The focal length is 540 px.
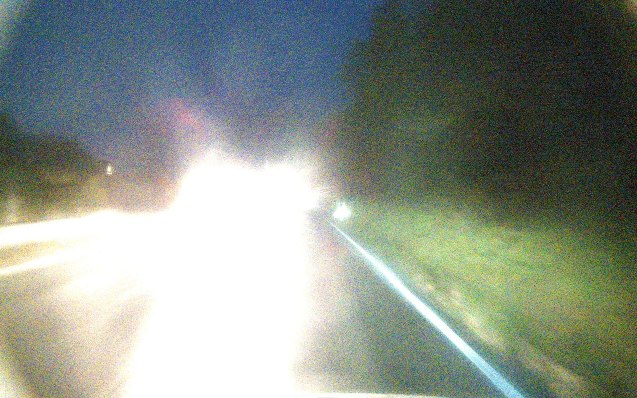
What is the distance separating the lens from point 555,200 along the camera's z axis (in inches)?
458

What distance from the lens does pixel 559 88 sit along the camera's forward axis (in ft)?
41.1

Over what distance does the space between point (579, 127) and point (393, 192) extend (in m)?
18.0

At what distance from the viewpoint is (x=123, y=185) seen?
21.4m

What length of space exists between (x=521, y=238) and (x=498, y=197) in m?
3.33

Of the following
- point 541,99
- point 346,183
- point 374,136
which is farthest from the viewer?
point 346,183

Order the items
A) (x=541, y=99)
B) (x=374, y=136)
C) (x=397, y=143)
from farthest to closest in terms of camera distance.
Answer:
(x=374, y=136) → (x=397, y=143) → (x=541, y=99)

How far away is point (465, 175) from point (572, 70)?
972 centimetres

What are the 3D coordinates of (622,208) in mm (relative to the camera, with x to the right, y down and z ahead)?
(4729, 195, 8465)

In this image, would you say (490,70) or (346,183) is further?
(346,183)

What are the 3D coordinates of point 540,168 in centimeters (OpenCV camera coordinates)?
(552, -66, 1361)

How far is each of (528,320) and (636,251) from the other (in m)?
2.08

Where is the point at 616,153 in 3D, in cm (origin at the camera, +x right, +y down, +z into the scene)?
(628, -88, 1147)

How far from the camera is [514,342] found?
226 inches

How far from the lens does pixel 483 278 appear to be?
31.2 ft

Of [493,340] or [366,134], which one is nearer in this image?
[493,340]

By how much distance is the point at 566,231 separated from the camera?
9.80m

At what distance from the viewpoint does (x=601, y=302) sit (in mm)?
6621

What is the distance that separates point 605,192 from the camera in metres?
9.81

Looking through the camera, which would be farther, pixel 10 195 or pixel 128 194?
pixel 128 194

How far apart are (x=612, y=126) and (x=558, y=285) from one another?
5320 mm

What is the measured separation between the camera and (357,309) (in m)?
7.34

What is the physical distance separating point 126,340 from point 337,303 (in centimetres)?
305
